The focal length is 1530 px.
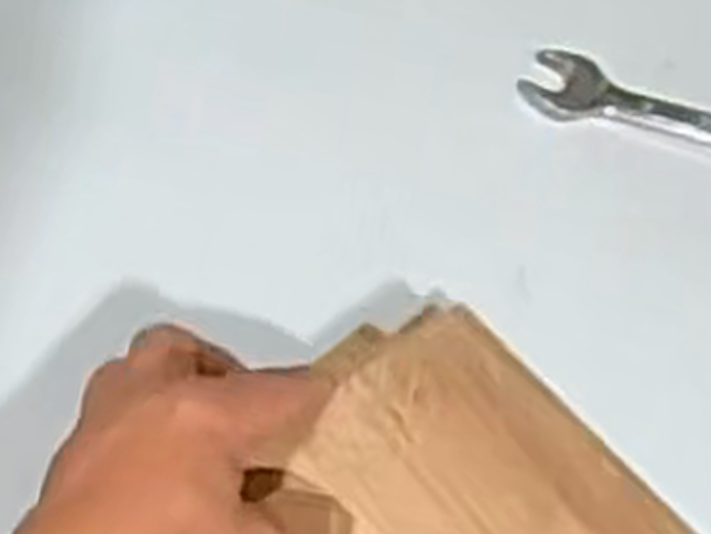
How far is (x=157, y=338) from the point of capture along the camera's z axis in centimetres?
53.8

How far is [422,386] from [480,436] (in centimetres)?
2.6

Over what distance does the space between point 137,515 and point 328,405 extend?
4.90 inches

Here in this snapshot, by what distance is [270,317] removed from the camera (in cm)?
63.2

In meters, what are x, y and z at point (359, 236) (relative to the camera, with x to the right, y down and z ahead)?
(0.001, -0.013, 0.666)

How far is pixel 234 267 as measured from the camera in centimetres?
64.6

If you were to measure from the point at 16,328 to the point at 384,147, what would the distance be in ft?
0.612

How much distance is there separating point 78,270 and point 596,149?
232mm

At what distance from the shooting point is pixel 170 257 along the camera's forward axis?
644 mm

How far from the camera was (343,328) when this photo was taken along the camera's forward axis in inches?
24.80

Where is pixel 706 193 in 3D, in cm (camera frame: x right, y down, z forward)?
(14.7, -3.3, 70.3)

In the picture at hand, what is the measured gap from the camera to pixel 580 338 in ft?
2.217

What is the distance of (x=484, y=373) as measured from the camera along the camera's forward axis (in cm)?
57.9

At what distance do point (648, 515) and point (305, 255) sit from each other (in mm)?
170

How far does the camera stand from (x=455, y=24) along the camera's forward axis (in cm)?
72.7

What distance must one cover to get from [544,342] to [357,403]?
13.1 centimetres

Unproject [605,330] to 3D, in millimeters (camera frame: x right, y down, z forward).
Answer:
(102, 25, 683)

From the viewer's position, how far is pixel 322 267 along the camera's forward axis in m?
0.654
